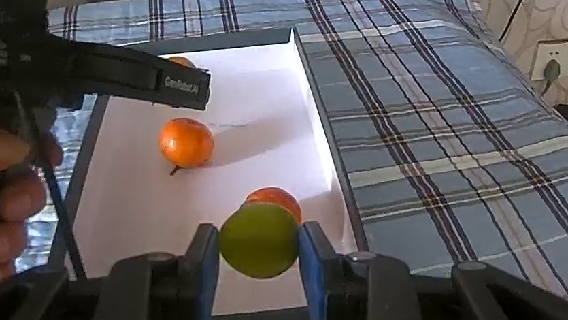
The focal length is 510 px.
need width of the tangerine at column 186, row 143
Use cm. around 4.0 cm
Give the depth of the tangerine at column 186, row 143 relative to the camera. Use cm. around 35.4 cm
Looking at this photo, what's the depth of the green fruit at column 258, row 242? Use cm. around 13.9 cm
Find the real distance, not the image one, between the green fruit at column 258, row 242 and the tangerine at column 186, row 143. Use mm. around 220 mm
